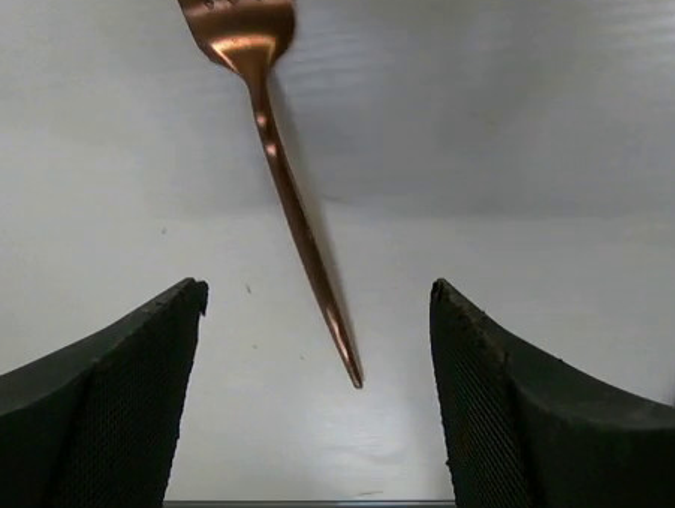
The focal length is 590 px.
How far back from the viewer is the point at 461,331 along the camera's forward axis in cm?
11.2

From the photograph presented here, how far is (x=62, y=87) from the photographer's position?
155 millimetres

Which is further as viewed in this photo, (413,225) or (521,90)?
(413,225)

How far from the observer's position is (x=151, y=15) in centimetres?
13.8

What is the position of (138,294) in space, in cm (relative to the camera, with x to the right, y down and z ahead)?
(-7.5, 1.5, 22.1)

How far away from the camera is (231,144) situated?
0.545 feet

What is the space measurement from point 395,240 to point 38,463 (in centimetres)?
13.6

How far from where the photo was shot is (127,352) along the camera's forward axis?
0.330ft

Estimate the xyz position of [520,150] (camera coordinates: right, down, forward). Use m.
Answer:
(0.051, -0.029, 0.163)

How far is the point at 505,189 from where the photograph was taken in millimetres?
173

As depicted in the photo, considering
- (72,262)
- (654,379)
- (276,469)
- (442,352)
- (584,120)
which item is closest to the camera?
(442,352)

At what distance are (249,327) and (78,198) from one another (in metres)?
0.082

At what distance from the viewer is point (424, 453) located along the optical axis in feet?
1.016

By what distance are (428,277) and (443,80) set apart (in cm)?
7.8

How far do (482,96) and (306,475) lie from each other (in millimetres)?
258

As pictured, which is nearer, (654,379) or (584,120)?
(584,120)

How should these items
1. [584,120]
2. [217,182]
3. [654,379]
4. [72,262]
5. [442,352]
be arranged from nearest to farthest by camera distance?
[442,352] < [584,120] < [217,182] < [72,262] < [654,379]

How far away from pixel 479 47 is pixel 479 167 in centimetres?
3.8

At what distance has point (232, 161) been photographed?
0.171 meters

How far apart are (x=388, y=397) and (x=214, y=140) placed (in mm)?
153

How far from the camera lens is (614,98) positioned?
0.148 meters

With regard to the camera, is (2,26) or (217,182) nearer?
(2,26)

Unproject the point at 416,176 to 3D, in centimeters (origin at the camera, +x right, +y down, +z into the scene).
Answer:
(2.3, -2.3, 17.2)
